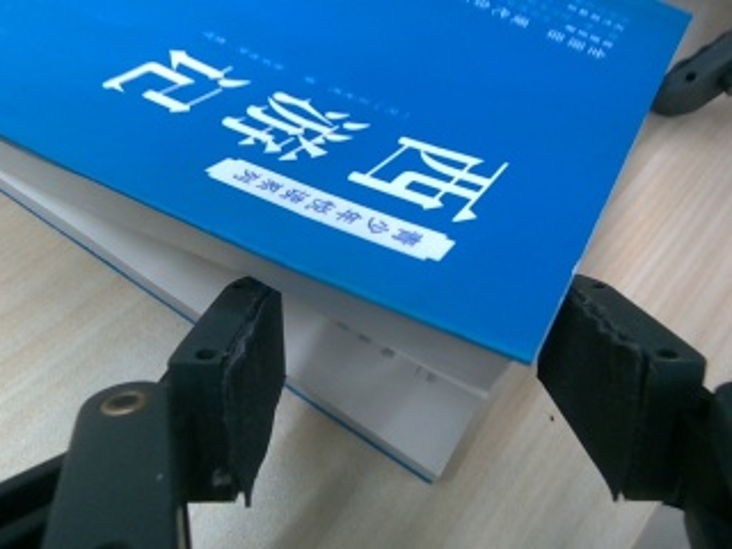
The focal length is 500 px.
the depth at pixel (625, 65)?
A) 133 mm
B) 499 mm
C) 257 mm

A) 133 mm

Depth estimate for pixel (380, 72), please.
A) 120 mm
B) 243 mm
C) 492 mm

A) 120 mm

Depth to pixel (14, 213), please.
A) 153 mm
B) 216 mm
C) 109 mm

A) 153 mm

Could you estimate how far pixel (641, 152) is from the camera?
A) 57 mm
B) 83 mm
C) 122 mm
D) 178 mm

D) 178 mm

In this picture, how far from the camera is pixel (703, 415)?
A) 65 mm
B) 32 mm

A) 65 mm

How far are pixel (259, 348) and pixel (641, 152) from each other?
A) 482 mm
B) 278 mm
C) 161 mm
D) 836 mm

C) 161 mm

